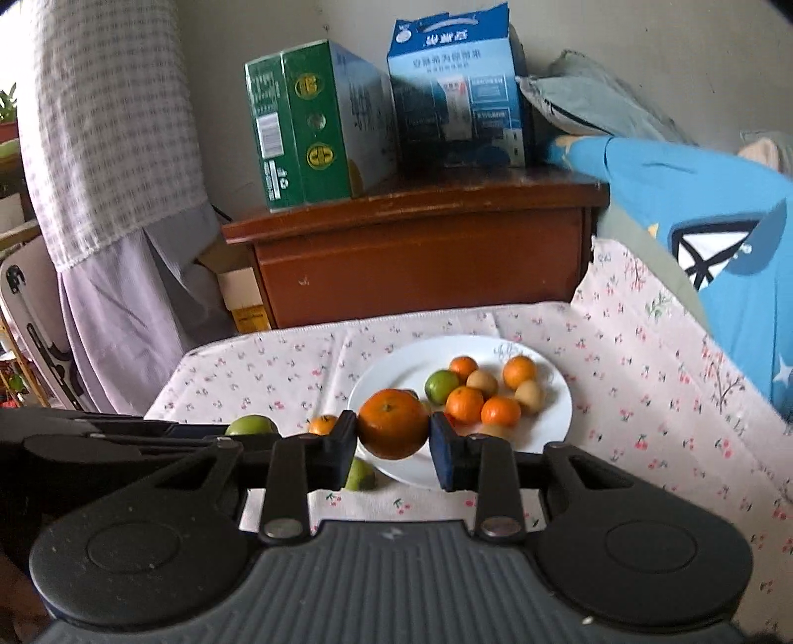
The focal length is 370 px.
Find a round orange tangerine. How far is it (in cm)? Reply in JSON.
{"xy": [394, 423], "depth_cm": 13.6}
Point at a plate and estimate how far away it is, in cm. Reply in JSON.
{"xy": [554, 421], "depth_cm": 28.6}
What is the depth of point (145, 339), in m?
0.58
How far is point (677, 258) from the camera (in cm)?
24.8
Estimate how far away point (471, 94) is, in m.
0.52
